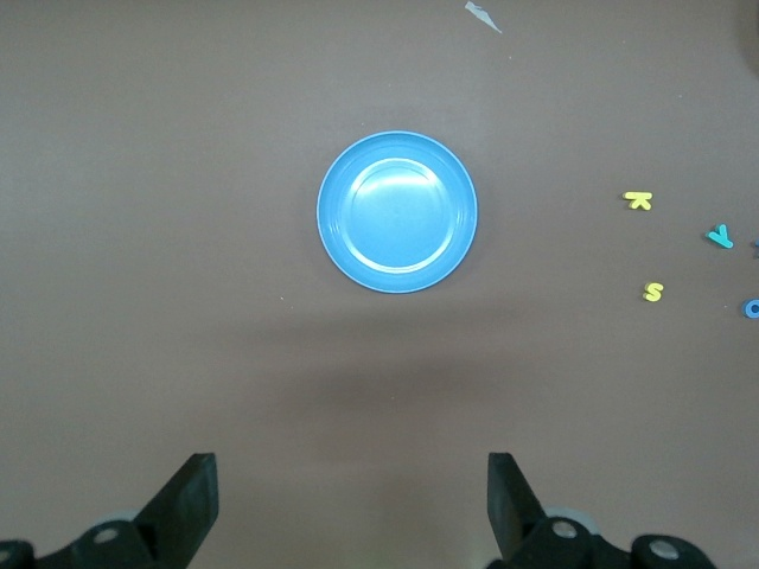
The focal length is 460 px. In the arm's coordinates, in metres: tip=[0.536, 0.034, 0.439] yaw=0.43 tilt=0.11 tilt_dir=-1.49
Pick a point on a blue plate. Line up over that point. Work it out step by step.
Blue plate: pixel (397, 212)
Going straight down, the gripper lands at: (388, 272)
Offset right in the picture ≈ 0.014 m
Offset up in the picture ≈ 0.075 m
Picture right, in the arm's axes = (cos(yaw), sin(yaw)) = (cos(0.43), sin(0.43)) = (0.909, 0.417)
Picture up, in the arm's axes = (-sin(yaw), cos(yaw)) = (-0.417, 0.909)
Move = offset right × picture right + offset up × picture up = 0.014 × (0.909, 0.417) + 0.075 × (-0.417, 0.909) = (-0.019, 0.074) m
Goal = tip + move = (0.536, 0.034) + (-0.019, 0.074) = (0.517, 0.108) m
Length of the move = √((-0.019)² + 0.074²) = 0.076 m
Already lined up (within 0.02 m)? 0.076 ≥ 0.02, so no
